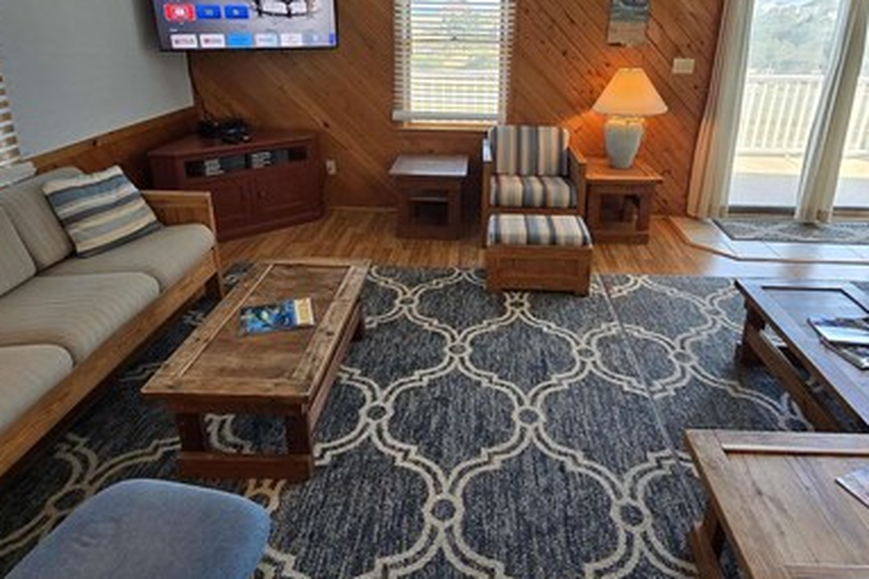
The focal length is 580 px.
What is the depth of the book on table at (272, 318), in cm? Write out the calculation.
Edges: (238, 321), (314, 311)
Physical span ≈ 29.6 cm
Span in the image = √((314 - 238)² + (321 - 311)²) = 77 px
Distance from the camera = focal length × physical span / span in the image = 580 × 29.6 / 77 = 223.0 cm
